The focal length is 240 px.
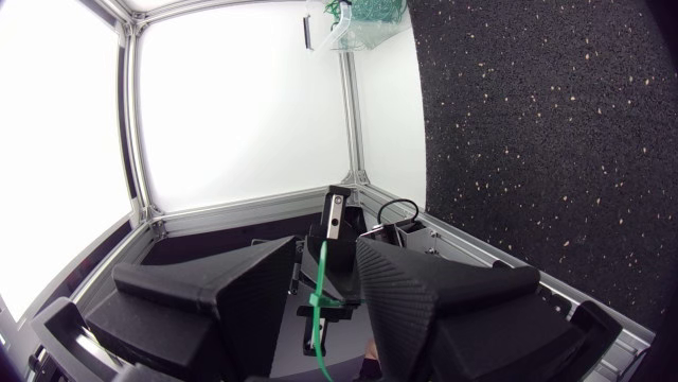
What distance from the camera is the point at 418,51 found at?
0.420 metres

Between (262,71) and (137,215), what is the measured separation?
0.631m

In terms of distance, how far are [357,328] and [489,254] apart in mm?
1325

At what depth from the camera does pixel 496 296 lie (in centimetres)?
4.7

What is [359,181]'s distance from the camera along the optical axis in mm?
819

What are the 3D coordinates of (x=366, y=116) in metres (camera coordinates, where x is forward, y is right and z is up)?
(0.743, 0.117, 0.199)

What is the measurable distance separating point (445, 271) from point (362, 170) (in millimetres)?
763

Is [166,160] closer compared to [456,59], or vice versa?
[456,59]

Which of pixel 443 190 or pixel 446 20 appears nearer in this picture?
pixel 446 20

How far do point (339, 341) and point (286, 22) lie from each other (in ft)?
5.372

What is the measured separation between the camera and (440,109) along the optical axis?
1.339 ft

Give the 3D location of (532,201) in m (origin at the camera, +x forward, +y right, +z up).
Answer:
(0.246, 0.282, -0.031)

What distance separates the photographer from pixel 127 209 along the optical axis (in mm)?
551

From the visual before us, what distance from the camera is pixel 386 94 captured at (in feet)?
1.981

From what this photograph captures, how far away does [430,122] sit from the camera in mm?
443

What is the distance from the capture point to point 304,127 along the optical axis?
2.574 feet

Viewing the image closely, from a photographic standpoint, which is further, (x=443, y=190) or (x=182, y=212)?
(x=182, y=212)
